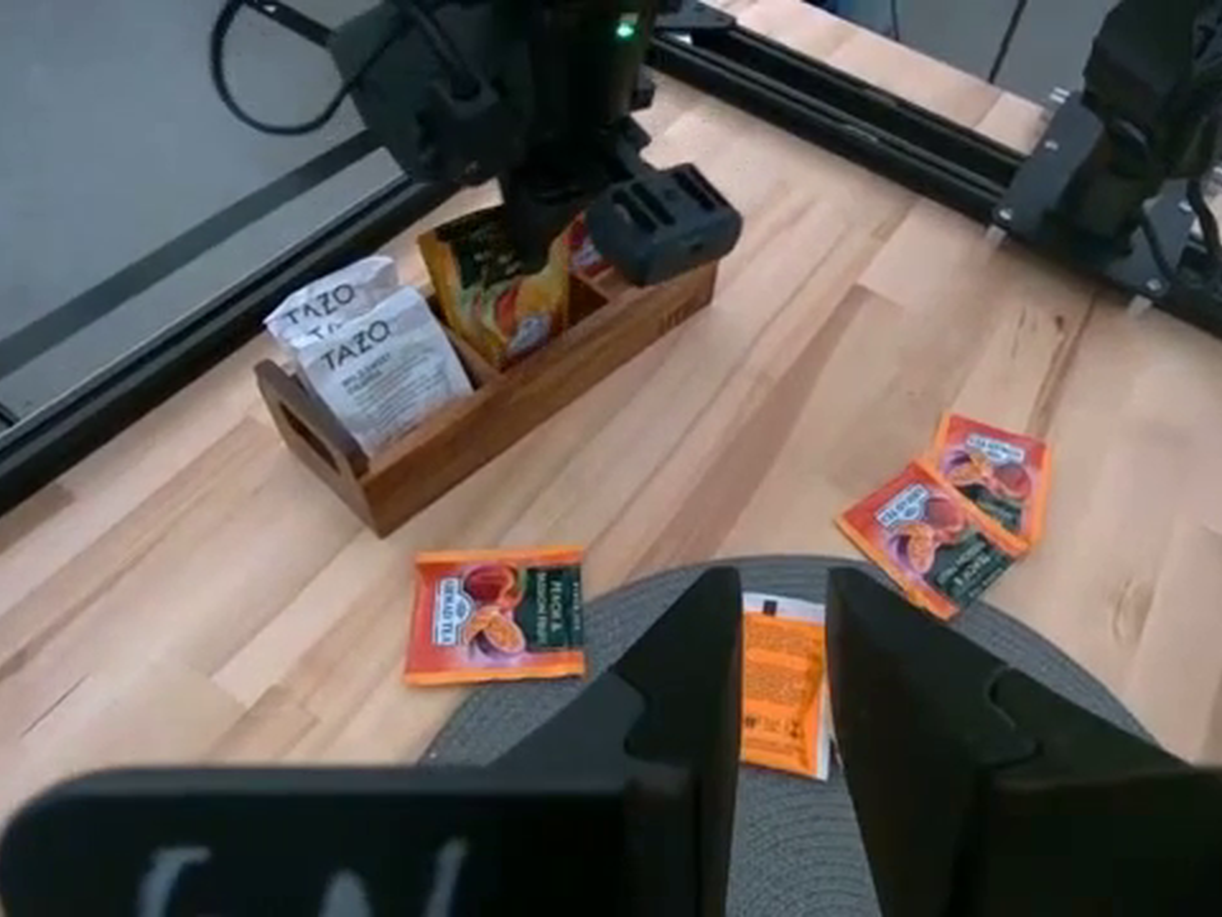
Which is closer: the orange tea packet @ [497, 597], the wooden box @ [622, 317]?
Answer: The orange tea packet
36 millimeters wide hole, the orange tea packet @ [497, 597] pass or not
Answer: No
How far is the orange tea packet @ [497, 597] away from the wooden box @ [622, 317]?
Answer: About 16.0 centimeters
